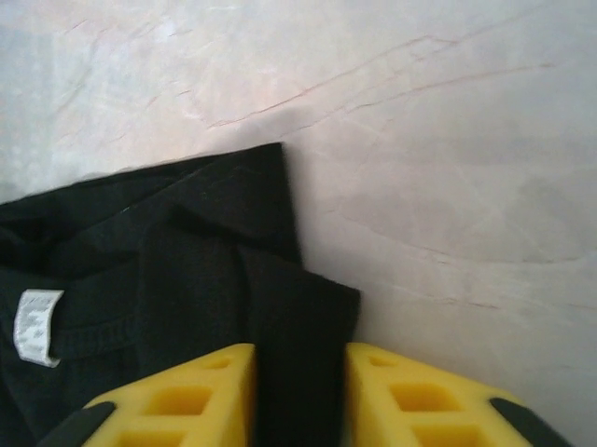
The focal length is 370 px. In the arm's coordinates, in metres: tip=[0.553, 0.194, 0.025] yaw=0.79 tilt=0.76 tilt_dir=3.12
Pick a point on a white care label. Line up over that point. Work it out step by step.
White care label: at (38, 303)
Going straight down, the gripper lands at: (299, 362)
Offset right in the picture ≈ -0.117 m
Offset up in the picture ≈ 0.008 m
Picture right, in the arm's axes = (cos(yaw), sin(yaw)) = (cos(0.79), sin(0.79)) = (0.704, 0.710)
Picture up, in the arm's axes = (-sin(yaw), cos(yaw)) = (-0.710, 0.704)
Move = offset right × picture right + offset up × picture up = -0.117 × (0.704, 0.710) + 0.008 × (-0.710, 0.704) = (-0.088, -0.077) m
Target = tip + move = (0.553, 0.194) + (-0.088, -0.077) = (0.465, 0.117) m
Length of the move = √((-0.088)² + (-0.077)²) = 0.117 m
Lined up to begin with (within 0.02 m)? 0.117 ≥ 0.02, so no
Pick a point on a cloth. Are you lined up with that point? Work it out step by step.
Cloth: at (173, 258)
Going straight down, the gripper lands at: (299, 362)
Offset right in the picture ≈ -0.047 m
Offset up in the picture ≈ 0.026 m
Picture right, in the arm's axes = (cos(yaw), sin(yaw)) = (cos(0.79), sin(0.79)) = (0.704, 0.710)
Picture up, in the arm's axes = (-sin(yaw), cos(yaw)) = (-0.710, 0.704)
Move = offset right × picture right + offset up × picture up = -0.047 × (0.704, 0.710) + 0.026 × (-0.710, 0.704) = (-0.052, -0.015) m
Target = tip + move = (0.553, 0.194) + (-0.052, -0.015) = (0.501, 0.179) m
Length of the move = √((-0.052)² + (-0.015)²) = 0.054 m
Lined up (within 0.02 m)? 0.054 ≥ 0.02, so no
